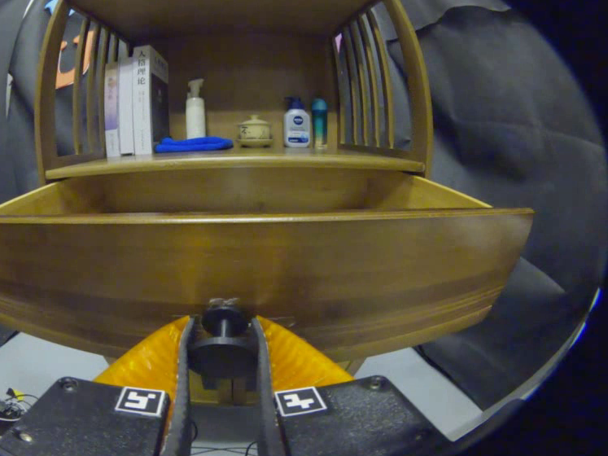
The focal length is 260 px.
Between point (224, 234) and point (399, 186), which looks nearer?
point (224, 234)

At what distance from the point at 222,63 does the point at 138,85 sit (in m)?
0.242

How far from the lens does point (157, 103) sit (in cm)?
41.4

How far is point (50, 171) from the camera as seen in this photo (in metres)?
0.212

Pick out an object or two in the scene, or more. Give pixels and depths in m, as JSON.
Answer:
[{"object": "blue cloth", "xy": [193, 143], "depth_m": 0.438}, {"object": "small lidded pot", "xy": [254, 131], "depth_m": 0.513}, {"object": "white pump bottle", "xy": [196, 108], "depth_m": 0.488}]

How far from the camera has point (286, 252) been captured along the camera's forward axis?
13.6 cm

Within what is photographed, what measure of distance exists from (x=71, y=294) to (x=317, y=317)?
16.0 centimetres

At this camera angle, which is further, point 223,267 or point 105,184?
point 105,184

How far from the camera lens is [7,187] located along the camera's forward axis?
512 millimetres

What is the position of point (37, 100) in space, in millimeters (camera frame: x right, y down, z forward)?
(-326, -197, 159)

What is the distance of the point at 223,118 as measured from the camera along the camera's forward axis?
553 millimetres

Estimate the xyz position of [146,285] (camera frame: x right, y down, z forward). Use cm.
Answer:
(-8.5, 3.9, 12.4)

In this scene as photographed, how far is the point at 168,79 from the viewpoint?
473 millimetres

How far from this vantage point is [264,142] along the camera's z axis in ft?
1.752

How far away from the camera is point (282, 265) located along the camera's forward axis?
138 mm

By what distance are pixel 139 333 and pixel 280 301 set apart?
0.095m

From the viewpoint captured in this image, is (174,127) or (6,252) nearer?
(6,252)

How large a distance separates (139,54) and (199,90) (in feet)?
0.626
